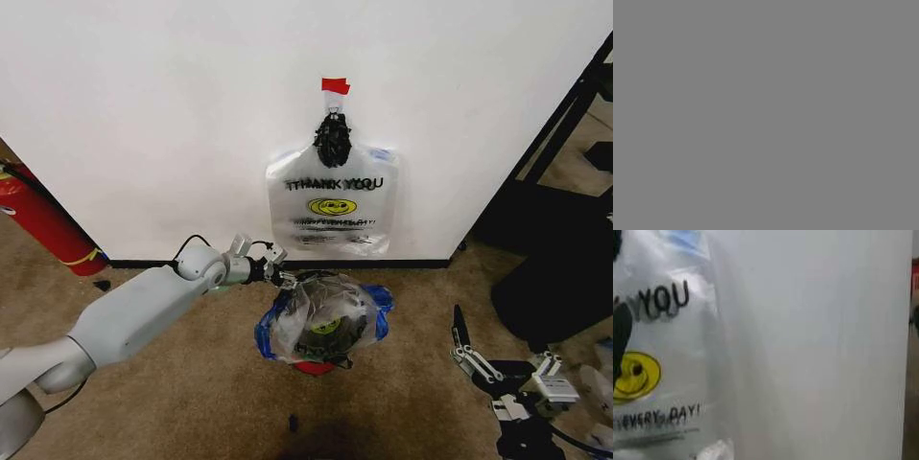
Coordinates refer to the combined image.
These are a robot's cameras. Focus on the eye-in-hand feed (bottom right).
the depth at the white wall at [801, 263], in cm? approx. 55.8 cm
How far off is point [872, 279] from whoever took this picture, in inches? approx. 22.8 in
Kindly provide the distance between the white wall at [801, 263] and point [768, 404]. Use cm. approx. 19.3 cm
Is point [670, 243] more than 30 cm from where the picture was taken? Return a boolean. true
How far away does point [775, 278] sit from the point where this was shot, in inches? approx. 22.0 in
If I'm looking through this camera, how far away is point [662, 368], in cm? approx. 52.4 cm
